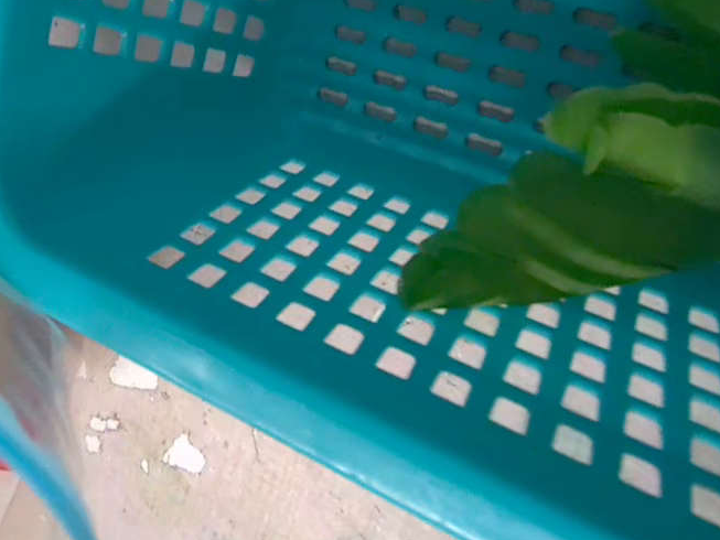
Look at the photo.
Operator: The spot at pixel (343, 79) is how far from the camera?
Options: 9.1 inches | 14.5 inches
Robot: 9.1 inches
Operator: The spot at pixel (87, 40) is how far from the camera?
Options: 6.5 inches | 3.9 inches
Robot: 6.5 inches
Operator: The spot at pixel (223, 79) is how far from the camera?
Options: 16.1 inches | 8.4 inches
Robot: 8.4 inches
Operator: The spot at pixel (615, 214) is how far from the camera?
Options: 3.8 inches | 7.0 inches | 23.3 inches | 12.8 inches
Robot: 7.0 inches
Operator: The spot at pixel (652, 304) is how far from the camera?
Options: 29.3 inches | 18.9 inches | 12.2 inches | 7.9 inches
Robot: 7.9 inches
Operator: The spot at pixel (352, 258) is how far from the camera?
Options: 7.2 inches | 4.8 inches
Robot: 7.2 inches
